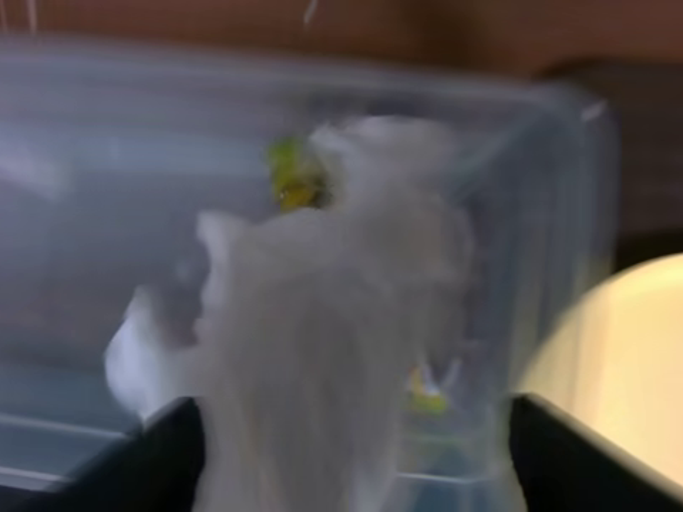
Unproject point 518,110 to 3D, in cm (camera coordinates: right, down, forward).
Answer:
(8.8, -7.3, 22.7)

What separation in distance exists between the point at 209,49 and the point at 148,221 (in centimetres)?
9.7

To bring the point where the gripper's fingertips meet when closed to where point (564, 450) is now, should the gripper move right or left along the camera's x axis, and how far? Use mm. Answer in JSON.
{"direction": "right", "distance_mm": 32}

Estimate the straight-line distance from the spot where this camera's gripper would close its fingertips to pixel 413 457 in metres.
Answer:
0.140

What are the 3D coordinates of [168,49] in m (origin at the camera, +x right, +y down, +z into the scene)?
(-0.092, -0.111, 0.248)

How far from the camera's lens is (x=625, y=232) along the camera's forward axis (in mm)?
220

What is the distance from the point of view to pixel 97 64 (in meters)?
0.247

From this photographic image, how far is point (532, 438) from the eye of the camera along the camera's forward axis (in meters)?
0.075

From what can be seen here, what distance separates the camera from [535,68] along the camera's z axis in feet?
0.751

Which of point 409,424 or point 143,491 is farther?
point 409,424

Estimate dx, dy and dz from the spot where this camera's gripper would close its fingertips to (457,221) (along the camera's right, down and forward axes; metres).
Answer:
(0.054, -0.051, 0.125)

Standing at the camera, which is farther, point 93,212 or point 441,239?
point 93,212

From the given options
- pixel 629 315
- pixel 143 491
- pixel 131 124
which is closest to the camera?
pixel 143 491

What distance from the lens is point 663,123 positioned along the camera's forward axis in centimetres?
22.2

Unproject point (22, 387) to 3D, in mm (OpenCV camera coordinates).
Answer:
(-164, 68, 238)

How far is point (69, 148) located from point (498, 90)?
223mm

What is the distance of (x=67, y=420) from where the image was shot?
235 mm

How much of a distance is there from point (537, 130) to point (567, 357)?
0.111 m

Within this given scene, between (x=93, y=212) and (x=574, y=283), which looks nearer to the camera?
(x=574, y=283)

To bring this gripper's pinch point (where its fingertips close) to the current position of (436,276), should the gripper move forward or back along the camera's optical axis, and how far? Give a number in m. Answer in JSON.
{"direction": "forward", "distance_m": 0.116}

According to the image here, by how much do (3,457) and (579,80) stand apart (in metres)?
0.347

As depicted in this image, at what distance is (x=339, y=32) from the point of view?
0.241m

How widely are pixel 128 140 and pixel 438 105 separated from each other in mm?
160

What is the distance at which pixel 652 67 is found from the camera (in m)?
0.224

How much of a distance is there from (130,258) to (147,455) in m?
0.182

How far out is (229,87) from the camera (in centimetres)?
23.9

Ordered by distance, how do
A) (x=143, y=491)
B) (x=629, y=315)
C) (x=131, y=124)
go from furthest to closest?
(x=131, y=124) → (x=629, y=315) → (x=143, y=491)
